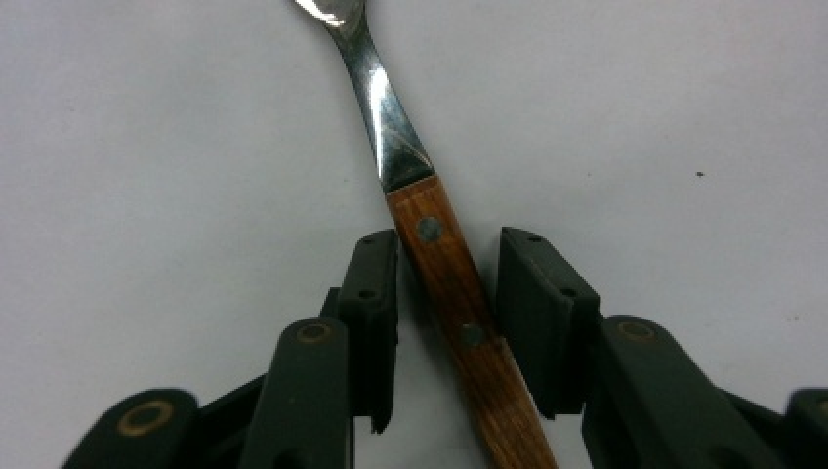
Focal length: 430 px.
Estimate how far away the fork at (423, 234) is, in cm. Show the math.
Real span ≈ 1.3 cm
Edges: (404, 243), (456, 221)
Span in pixels = √((456 − 404)² + (243 − 221)²) = 56 px
Distance from the camera = focal length × real span / span in pixels = 430 × 1.3 / 56 = 10.0 cm
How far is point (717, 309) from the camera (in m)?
0.111
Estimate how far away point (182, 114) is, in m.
0.105
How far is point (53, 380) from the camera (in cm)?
11.3
